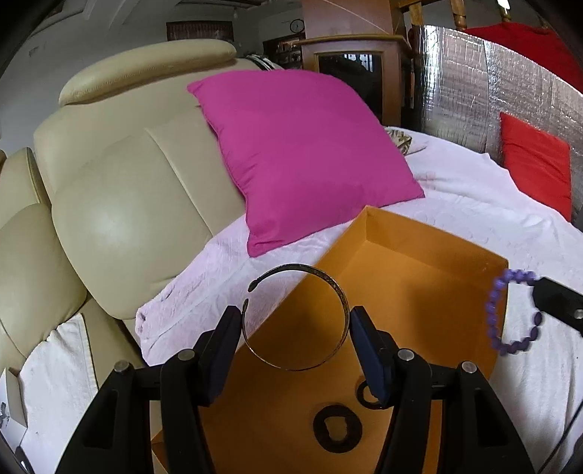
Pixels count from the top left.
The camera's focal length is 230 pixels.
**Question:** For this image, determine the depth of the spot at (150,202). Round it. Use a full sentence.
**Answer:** In this image, the depth of the spot at (150,202) is roughly 12 in.

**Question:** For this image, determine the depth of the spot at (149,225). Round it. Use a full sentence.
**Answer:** In this image, the depth of the spot at (149,225) is roughly 12 in.

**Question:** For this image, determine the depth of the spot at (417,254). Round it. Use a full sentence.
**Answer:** In this image, the depth of the spot at (417,254) is roughly 11 in.

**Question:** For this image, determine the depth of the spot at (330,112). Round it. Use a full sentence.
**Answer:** In this image, the depth of the spot at (330,112) is roughly 15 in.

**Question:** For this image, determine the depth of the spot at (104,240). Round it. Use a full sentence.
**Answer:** In this image, the depth of the spot at (104,240) is roughly 11 in.

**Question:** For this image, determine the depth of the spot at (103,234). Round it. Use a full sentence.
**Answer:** In this image, the depth of the spot at (103,234) is roughly 11 in.

